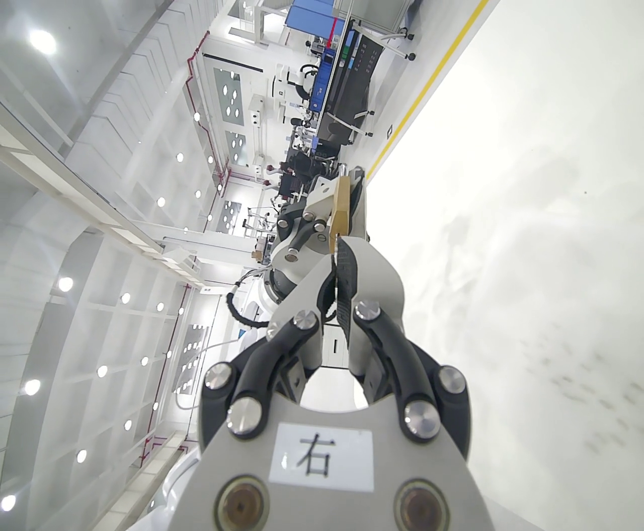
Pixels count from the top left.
estimated depth of point (77, 302) = 3109 millimetres.
range to point (539, 72) = 240 millimetres.
3D dist point (569, 121) to point (215, 179) = 7339 millimetres.
